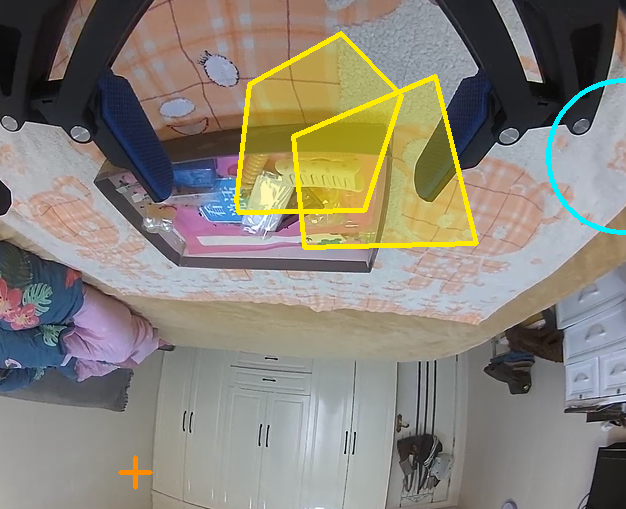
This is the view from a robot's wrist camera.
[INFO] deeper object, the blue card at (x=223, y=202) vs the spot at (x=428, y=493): The spot at (x=428, y=493)
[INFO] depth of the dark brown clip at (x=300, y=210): 12 inches
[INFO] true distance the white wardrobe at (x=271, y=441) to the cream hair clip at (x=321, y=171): 108 inches
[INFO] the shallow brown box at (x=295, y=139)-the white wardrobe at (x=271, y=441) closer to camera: The shallow brown box
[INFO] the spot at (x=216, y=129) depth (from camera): 10 inches
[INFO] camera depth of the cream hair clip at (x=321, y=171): 9 inches
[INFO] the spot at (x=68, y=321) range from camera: 26 inches
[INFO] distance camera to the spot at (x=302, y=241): 17 inches
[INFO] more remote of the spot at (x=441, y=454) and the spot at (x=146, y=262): The spot at (x=441, y=454)
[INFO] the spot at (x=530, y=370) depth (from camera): 68 inches
